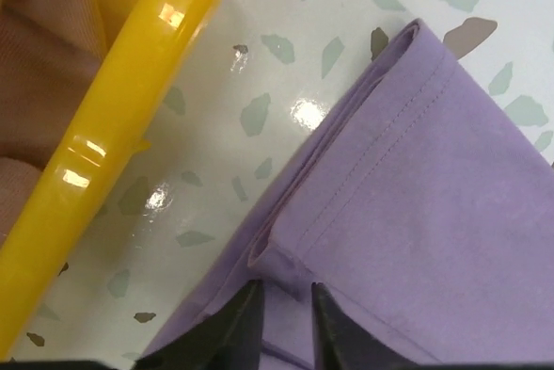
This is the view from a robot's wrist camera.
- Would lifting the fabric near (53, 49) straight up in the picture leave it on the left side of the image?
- Yes.
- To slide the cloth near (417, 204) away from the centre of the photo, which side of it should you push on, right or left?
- Left.
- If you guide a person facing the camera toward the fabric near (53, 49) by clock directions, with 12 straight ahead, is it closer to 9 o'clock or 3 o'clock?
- 3 o'clock.
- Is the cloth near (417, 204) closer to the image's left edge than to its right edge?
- No.
